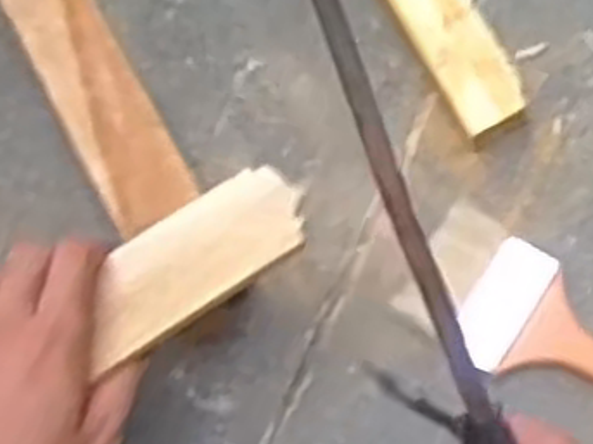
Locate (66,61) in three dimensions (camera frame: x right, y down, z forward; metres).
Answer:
(-0.126, -0.089, 0.680)

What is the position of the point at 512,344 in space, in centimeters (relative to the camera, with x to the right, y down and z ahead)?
(11.0, 6.3, 60.3)

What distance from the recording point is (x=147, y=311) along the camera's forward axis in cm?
54.6

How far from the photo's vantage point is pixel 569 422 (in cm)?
59.4

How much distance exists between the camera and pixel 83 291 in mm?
536

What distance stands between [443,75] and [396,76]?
0.036 m

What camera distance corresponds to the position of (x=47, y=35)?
0.690 m

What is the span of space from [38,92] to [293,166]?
153mm

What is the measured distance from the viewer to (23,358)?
20.23 inches

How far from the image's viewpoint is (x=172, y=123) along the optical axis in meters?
0.688

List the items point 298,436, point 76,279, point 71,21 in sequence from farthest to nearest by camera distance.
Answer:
1. point 71,21
2. point 298,436
3. point 76,279

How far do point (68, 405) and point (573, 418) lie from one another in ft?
0.810

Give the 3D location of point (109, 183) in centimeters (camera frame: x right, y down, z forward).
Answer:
(-9.5, -2.0, 63.6)

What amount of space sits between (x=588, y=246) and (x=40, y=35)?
328 millimetres

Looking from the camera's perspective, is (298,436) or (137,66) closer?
(298,436)

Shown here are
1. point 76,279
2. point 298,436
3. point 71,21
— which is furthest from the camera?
point 71,21

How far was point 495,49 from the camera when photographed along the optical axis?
2.121 feet

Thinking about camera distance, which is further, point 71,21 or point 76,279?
point 71,21

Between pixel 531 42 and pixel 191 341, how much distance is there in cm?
25.2

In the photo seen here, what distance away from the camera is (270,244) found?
0.548 metres

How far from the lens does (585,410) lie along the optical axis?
593 millimetres

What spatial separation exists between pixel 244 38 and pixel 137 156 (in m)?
0.102
